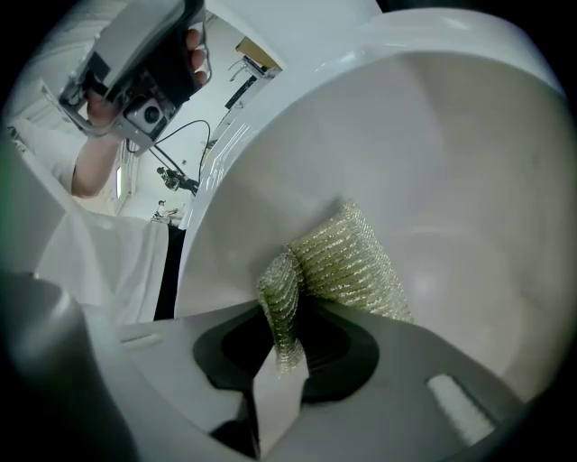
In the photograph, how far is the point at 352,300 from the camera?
92 millimetres

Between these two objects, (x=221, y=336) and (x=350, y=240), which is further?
(x=350, y=240)

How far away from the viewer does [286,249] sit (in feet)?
0.324

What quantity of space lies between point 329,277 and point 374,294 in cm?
4.0

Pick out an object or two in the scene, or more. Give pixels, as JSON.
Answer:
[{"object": "gold-green mesh scrubber", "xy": [347, 263]}]

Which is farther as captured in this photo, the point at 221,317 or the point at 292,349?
the point at 292,349

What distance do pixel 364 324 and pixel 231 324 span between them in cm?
7.1

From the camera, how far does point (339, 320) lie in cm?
6.5

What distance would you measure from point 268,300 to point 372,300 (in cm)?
8.0

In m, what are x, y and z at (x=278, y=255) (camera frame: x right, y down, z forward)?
(-0.008, 0.019, 0.097)

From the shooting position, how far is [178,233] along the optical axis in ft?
0.928

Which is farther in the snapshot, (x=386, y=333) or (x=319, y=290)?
(x=319, y=290)

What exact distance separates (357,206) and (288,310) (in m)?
0.092

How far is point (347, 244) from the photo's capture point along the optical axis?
0.096 meters

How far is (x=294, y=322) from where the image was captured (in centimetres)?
8.8

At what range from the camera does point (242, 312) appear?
0.075 meters

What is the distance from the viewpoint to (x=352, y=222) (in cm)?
9.7

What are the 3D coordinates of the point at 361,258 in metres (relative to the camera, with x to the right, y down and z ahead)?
(0.055, 0.022, 0.095)
